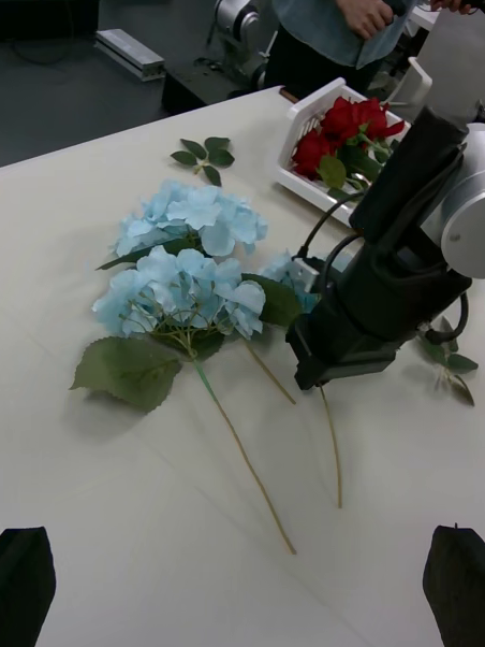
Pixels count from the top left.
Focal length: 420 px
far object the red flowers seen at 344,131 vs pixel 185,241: the red flowers seen at 344,131
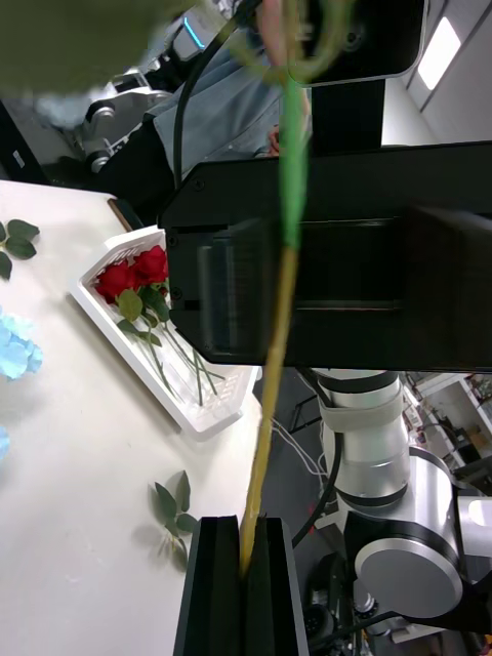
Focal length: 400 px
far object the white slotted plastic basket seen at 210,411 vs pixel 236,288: the white slotted plastic basket seen at 210,411
